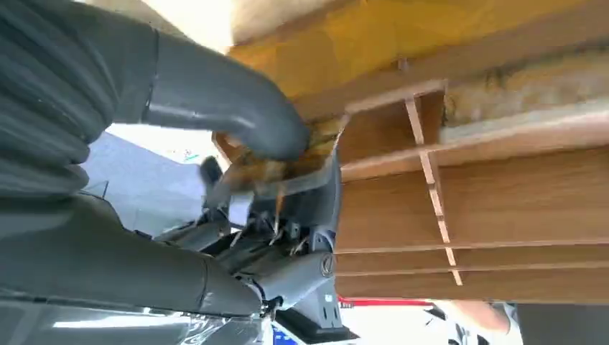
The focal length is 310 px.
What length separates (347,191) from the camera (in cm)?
22.4

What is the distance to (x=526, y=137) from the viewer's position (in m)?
0.165

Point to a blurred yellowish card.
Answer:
[262, 173]

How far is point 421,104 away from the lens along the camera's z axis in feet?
0.471

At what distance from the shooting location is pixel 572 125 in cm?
15.3
